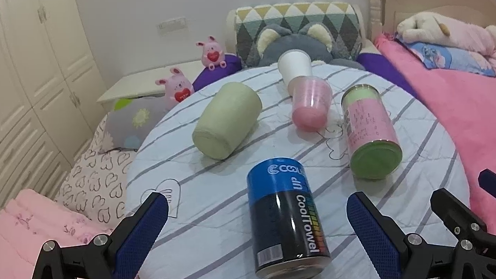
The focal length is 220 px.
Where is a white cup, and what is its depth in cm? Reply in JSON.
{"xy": [294, 65], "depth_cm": 39.7}
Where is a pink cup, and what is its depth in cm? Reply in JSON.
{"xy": [312, 104], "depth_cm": 29.8}
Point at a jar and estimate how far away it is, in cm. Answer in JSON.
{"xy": [371, 132], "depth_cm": 21.6}
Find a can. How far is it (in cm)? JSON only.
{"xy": [287, 224], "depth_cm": 15.7}
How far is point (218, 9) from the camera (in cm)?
115.6
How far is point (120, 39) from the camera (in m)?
1.349
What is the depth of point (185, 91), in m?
0.682
